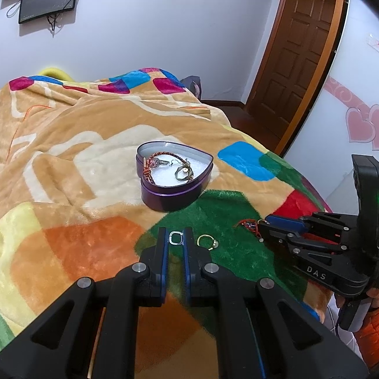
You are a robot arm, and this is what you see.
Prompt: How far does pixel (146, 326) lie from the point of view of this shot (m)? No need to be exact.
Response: Around 0.10 m

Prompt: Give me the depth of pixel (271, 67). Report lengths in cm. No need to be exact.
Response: Around 149 cm

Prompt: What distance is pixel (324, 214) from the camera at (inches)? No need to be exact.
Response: Around 7 in

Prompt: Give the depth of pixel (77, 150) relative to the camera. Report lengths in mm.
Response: Around 230 mm

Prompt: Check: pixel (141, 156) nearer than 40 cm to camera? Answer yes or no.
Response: Yes

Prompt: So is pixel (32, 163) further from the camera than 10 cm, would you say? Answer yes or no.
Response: Yes

